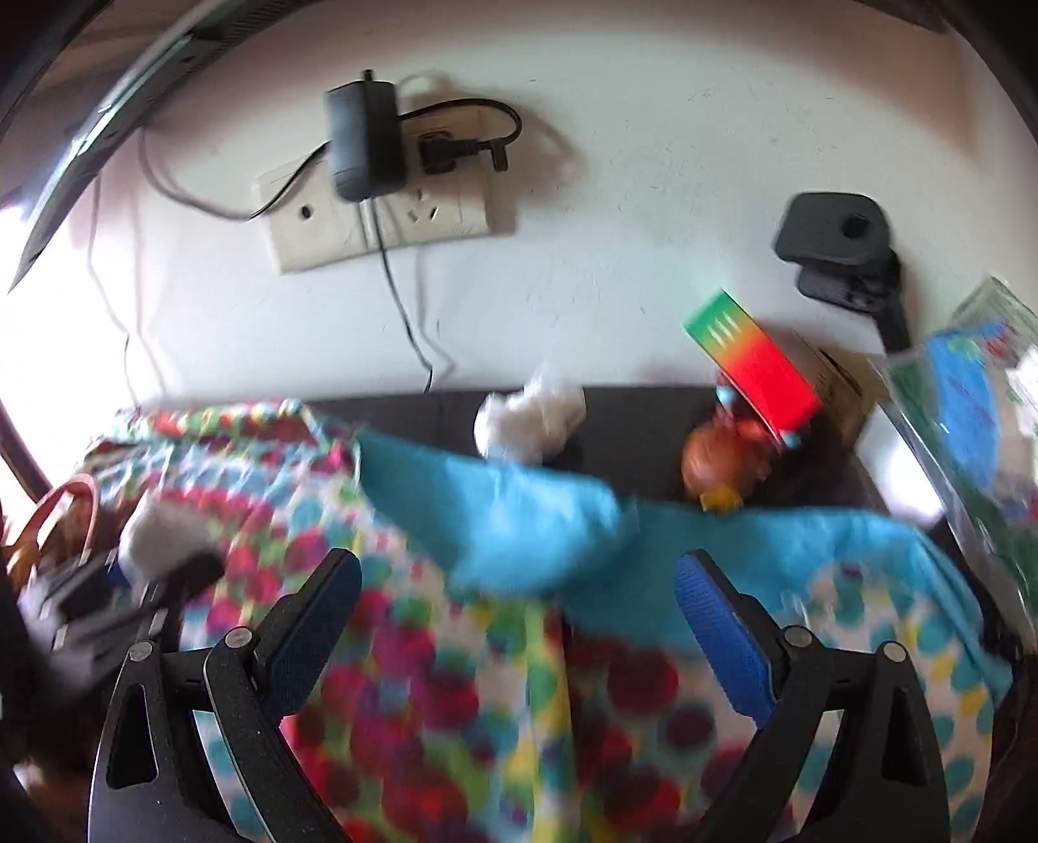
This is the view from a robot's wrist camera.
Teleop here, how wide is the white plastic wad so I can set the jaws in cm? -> ~4.2 cm
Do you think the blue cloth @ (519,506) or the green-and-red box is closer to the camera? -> the green-and-red box
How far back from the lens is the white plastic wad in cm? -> ~22.1 cm
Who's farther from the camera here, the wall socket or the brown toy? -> the wall socket
